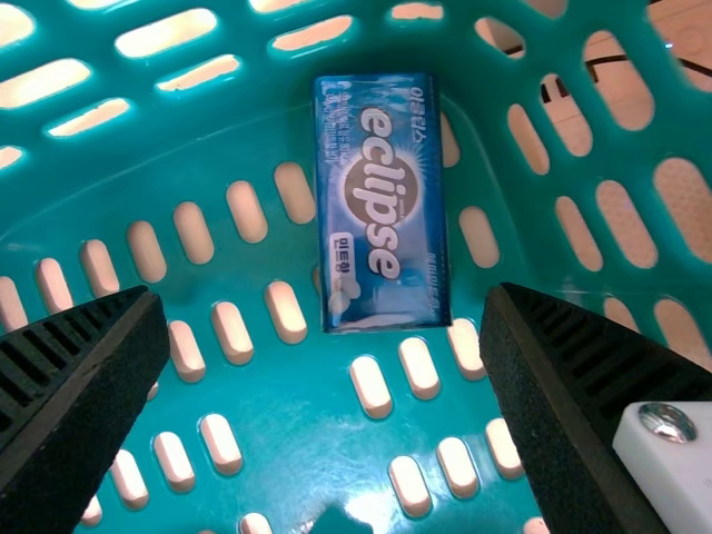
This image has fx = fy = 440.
What's the depth of the blue box @ <384, 200> in this frame in inches? Answer: 5.1
Report the depth value at the point at <230, 510>. (Unit: inches) Answer: 6.0
Guess how far the point at <9, 230> is from the lens. (Unit: inches) Answer: 6.0
